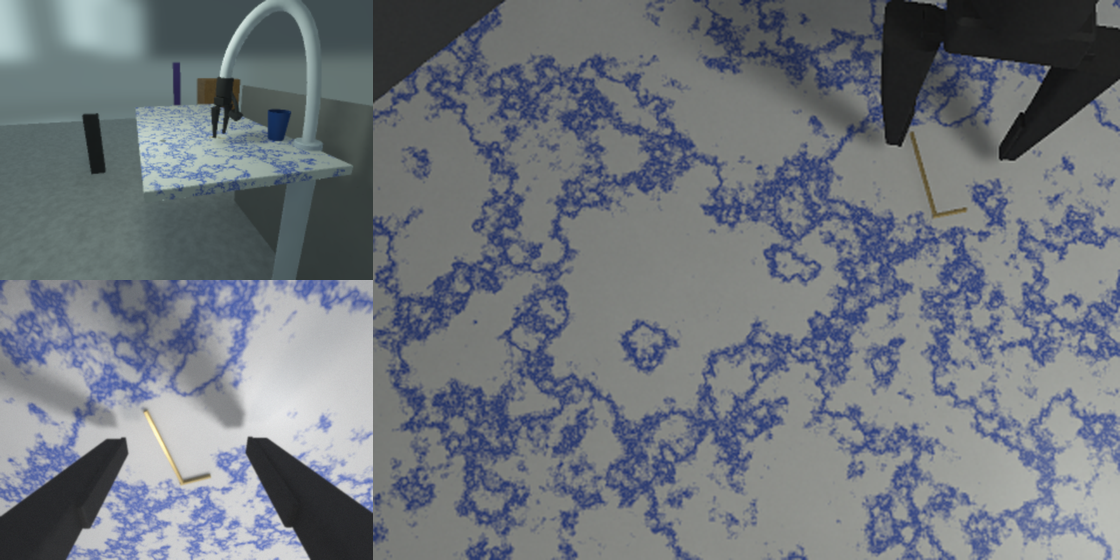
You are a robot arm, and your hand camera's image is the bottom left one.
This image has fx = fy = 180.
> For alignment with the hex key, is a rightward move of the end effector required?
No.
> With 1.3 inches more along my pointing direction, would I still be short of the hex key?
No.
